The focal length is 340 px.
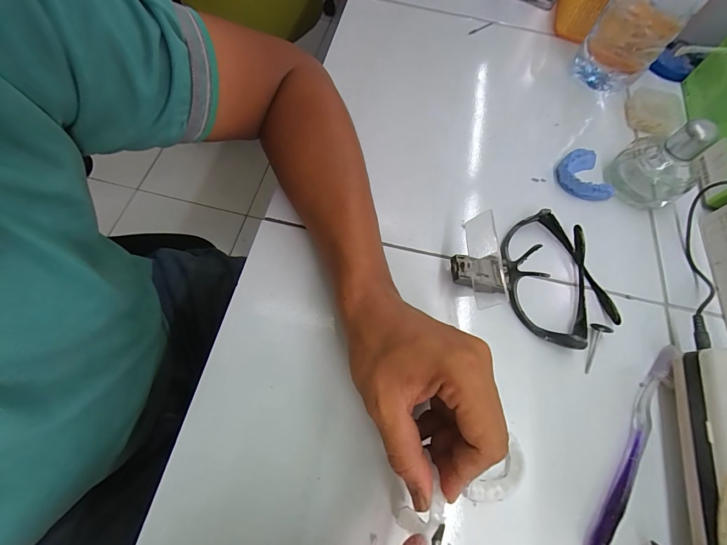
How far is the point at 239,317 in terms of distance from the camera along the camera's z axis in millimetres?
292

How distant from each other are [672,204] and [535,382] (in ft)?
0.842

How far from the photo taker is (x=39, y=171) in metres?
0.201

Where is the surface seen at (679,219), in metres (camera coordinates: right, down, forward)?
(0.335, -0.056, 0.365)

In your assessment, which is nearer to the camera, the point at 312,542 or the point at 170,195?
the point at 312,542

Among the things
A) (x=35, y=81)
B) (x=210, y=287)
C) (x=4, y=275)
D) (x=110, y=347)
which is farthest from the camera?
(x=210, y=287)

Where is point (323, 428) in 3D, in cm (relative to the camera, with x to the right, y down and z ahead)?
(-3.1, 12.0, 26.5)

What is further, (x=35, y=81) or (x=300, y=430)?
(x=300, y=430)

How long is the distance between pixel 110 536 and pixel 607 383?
0.553 metres

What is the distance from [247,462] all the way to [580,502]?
244mm

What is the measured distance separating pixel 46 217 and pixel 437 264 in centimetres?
29.9

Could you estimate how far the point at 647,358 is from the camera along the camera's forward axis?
31.0 cm

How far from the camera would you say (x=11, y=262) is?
0.687ft

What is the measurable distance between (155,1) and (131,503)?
51.3 cm

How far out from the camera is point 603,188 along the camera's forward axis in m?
0.369

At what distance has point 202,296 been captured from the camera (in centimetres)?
51.4

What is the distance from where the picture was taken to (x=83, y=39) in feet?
0.642

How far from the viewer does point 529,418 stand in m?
0.281

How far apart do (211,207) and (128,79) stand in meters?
1.120

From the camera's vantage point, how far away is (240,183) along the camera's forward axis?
123.0 cm

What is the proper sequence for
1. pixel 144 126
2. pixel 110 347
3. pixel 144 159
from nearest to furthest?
pixel 144 126, pixel 110 347, pixel 144 159

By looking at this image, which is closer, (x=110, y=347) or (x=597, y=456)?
(x=597, y=456)

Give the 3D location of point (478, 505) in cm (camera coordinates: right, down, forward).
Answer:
(8.4, 17.0, 25.1)
